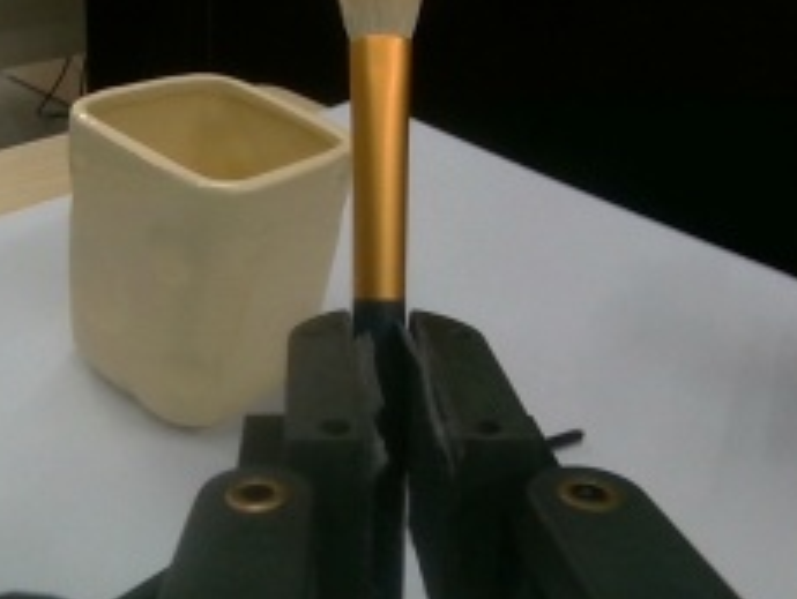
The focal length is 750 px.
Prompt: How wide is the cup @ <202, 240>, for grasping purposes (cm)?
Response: about 9.7cm

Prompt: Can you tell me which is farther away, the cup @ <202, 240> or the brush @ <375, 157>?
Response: the cup

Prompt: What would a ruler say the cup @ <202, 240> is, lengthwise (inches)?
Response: about 5.5in

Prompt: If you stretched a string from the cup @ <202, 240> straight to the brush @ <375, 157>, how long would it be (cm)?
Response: about 15.9cm

